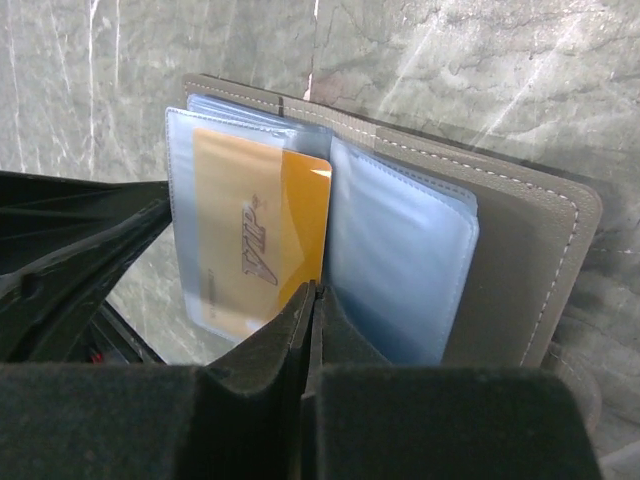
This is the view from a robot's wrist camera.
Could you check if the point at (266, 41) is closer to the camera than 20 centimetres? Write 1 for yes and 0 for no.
1

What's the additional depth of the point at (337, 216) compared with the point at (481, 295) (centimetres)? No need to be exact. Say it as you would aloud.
two centimetres

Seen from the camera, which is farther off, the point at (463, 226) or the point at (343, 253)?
the point at (343, 253)

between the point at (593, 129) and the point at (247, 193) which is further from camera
the point at (247, 193)

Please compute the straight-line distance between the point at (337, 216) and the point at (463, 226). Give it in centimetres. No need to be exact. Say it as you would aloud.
four centimetres

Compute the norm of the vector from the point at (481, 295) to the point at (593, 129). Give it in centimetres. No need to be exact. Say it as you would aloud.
five centimetres

